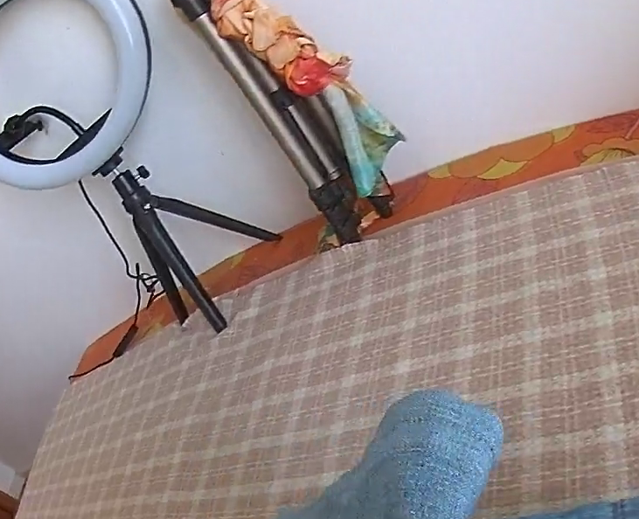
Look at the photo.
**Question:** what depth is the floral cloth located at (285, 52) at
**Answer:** 0.42 m

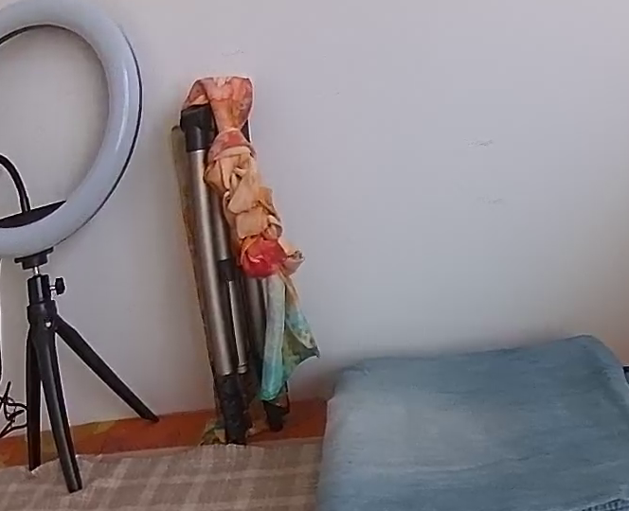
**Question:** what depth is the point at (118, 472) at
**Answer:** 0.51 m

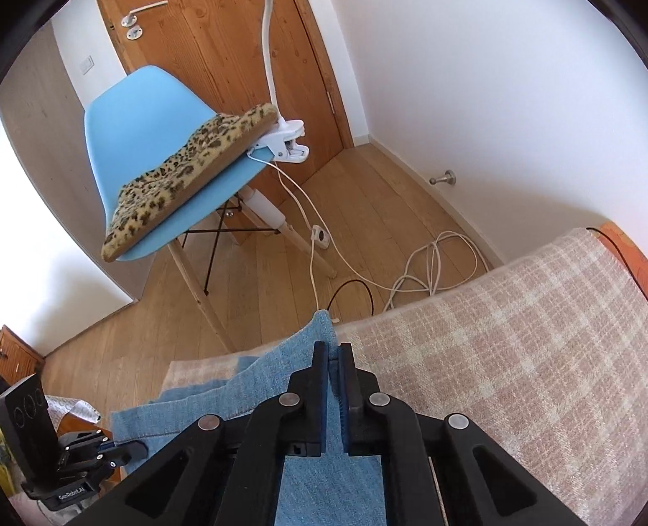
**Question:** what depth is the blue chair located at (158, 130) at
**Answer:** 0.53 m

